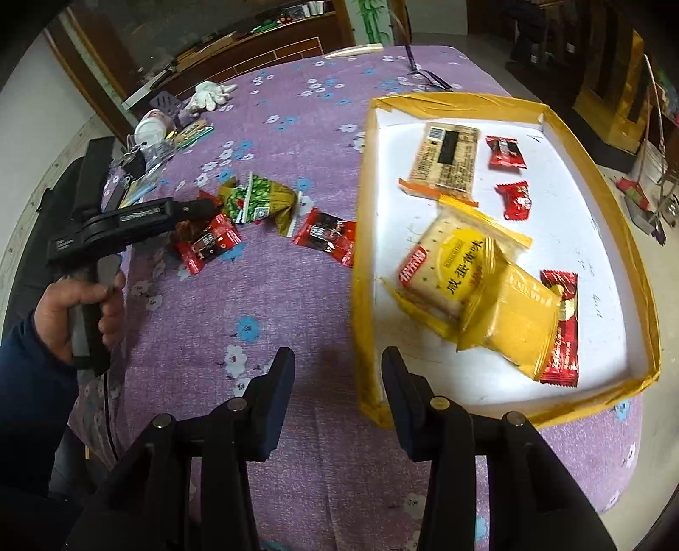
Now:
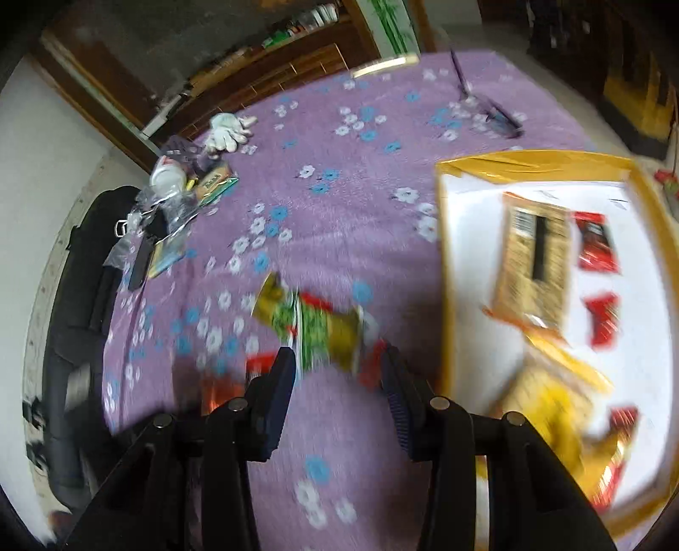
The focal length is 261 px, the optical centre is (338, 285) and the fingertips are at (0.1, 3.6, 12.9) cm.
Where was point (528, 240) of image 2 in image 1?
[438, 142]
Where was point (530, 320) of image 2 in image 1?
[437, 185]
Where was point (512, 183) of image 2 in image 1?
[434, 118]
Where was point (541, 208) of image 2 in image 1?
[454, 127]
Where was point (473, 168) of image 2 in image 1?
[401, 105]
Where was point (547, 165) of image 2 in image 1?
[464, 105]
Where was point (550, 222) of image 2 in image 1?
[461, 135]
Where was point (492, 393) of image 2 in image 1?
[408, 239]
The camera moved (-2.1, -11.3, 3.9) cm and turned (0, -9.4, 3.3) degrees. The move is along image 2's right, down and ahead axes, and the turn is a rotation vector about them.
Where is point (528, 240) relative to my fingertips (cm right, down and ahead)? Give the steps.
Same point in image 1: (438, 142)
Lens distortion: too large to triangulate
Estimated depth ≈ 15.9 cm
Right of the camera ≈ 14.6 cm
Down from the camera ≈ -3.5 cm
From the fingertips = (right, down, depth) - fingertips = (14.6, -3.5, 15.9) - (0.1, 3.6, 12.9) = (14.5, -7.1, 3.0) cm
Would the fingertips close on that exact spot? no
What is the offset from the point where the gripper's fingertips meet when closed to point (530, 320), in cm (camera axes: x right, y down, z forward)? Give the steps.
Same point in image 1: (437, 185)
Lens distortion: too large to triangulate
Estimated depth ≈ 14.0 cm
Right of the camera ≈ 13.0 cm
Down from the camera ≈ 2.3 cm
From the fingertips = (right, down, depth) - fingertips = (13.0, 2.3, 14.0) - (0.1, 3.6, 12.9) = (12.9, -1.3, 1.1) cm
Would the fingertips close on that exact spot? no
